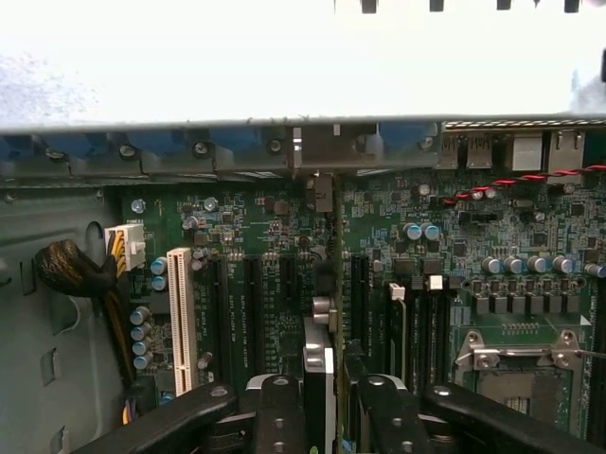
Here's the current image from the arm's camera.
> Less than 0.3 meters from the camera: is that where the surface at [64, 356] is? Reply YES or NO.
YES
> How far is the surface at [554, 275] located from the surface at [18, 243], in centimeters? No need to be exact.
27 centimeters
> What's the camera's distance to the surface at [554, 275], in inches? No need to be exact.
8 inches
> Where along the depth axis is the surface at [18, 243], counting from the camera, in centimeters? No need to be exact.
15 centimeters
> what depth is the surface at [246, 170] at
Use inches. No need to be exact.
4 inches
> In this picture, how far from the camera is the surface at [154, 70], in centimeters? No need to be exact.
6 centimeters
